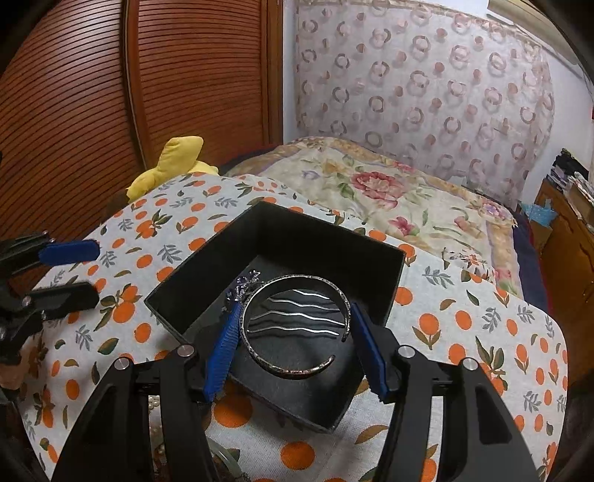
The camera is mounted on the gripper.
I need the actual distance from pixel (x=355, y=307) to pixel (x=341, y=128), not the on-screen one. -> 2074 millimetres
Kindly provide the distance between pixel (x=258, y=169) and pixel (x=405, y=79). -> 1465 millimetres
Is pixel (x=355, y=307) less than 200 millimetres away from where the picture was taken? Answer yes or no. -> yes
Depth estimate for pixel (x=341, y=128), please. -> 1815 millimetres
